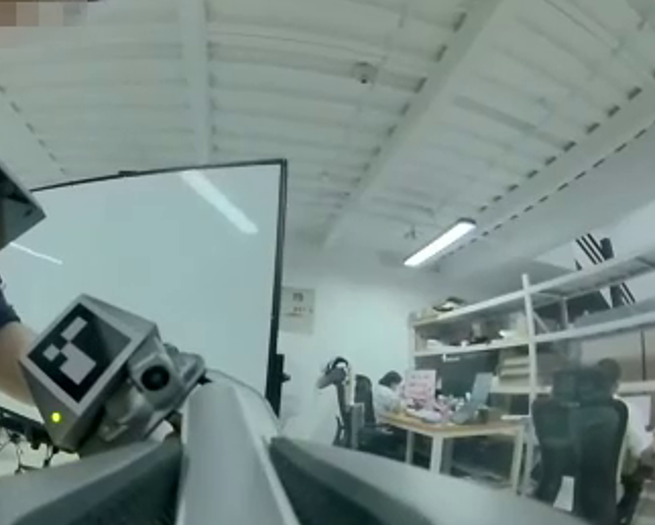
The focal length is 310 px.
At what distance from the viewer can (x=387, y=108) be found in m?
2.263

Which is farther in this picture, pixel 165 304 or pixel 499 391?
pixel 499 391

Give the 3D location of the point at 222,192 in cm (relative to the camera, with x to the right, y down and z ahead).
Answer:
(-30.4, -21.6, 87.5)

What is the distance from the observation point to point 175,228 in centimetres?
82.7

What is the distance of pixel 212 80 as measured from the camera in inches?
73.13

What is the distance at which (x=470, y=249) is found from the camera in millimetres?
4299

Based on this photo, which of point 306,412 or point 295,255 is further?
point 295,255

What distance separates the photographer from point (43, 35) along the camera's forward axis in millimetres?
1155

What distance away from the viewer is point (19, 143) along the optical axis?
181.7cm

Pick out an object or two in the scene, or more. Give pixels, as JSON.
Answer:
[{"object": "handle", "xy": [228, 523]}]

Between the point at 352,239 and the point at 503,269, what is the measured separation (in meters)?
2.008

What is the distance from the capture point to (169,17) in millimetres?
1367

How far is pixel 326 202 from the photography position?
3531mm

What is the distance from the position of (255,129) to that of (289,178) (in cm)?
75.0

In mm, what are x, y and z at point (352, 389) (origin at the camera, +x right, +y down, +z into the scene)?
(278, 1178, 2828)

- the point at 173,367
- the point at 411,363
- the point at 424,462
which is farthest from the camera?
the point at 411,363

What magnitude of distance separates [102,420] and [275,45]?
211.5cm

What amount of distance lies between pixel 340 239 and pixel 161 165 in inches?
100.05
